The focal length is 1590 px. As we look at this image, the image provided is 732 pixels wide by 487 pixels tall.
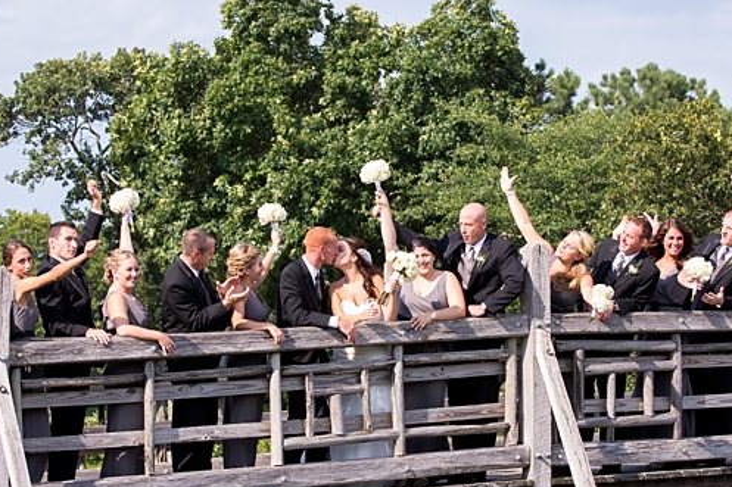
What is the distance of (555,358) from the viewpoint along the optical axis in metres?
11.1

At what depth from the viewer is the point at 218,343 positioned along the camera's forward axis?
32.3 feet

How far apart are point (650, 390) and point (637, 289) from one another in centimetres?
75

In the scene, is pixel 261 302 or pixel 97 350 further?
pixel 261 302

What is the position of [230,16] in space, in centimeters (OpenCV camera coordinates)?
(-353, -591, 4142)

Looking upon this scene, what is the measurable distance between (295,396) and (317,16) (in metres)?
31.0

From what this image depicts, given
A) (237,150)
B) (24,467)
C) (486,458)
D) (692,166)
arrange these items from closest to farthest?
(24,467)
(486,458)
(692,166)
(237,150)

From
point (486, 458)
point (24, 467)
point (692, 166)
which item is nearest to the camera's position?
point (24, 467)

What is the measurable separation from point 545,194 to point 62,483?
89.0ft

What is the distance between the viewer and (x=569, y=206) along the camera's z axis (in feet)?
116

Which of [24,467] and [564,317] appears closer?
[24,467]

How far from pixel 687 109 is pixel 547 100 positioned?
30.2 m

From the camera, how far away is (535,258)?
1100 cm

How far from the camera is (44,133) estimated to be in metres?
53.7

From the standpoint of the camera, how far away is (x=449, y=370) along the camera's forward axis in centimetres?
1078

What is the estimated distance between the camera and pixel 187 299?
10074 mm

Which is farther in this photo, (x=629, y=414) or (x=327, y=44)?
(x=327, y=44)

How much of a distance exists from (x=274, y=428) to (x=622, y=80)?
54.5 m

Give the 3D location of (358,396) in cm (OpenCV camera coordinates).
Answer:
(-5, 103, 1069)

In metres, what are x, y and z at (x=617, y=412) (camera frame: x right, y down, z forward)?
(1.91, 1.28, 12.06)

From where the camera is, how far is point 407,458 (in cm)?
1055

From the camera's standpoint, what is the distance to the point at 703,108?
100 feet

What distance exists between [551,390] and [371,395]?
4.03 ft
